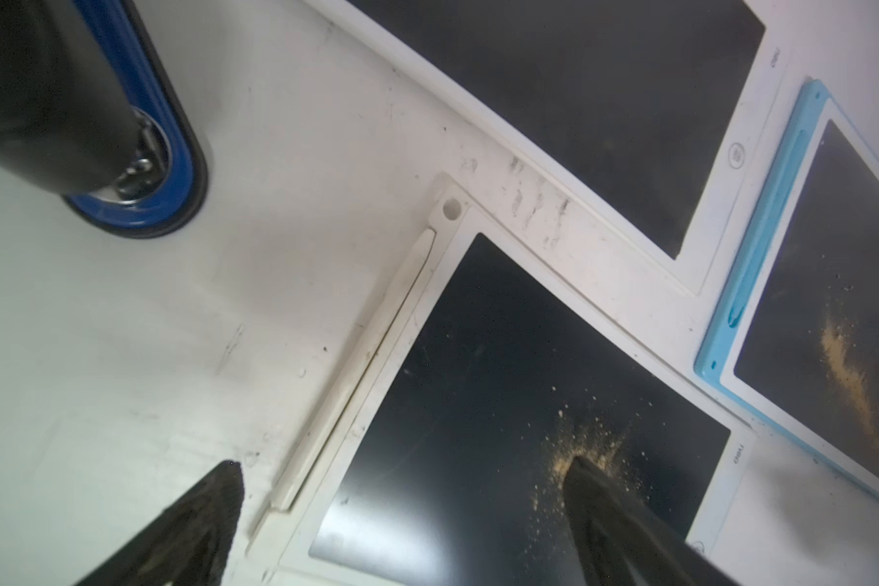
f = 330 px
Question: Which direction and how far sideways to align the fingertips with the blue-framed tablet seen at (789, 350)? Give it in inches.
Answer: 10 inches to the right

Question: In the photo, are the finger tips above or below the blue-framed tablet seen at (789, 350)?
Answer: below

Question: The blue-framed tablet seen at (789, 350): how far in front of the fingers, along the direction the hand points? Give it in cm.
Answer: 11 centimetres

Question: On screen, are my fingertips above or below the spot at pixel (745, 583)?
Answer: above

